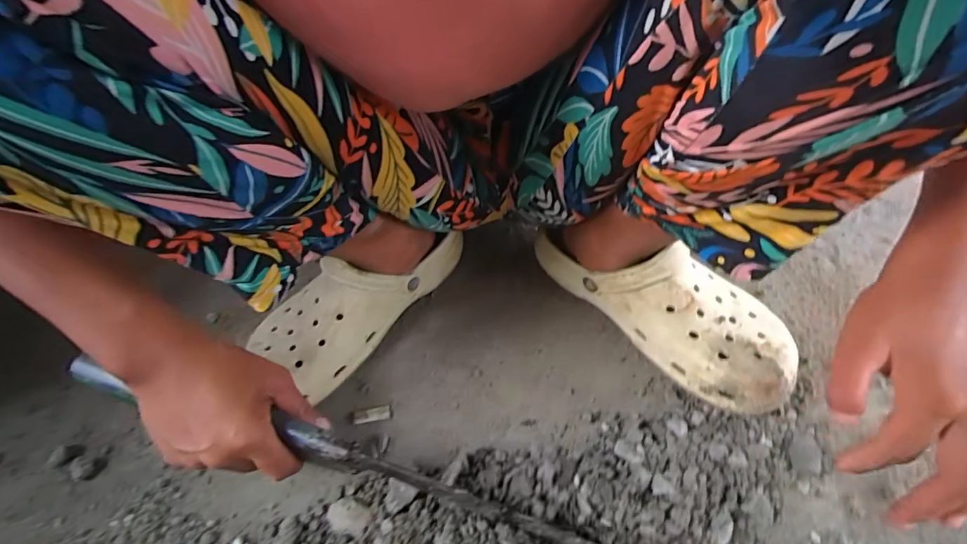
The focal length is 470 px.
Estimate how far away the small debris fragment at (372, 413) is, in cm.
41.2
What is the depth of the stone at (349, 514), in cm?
35.2
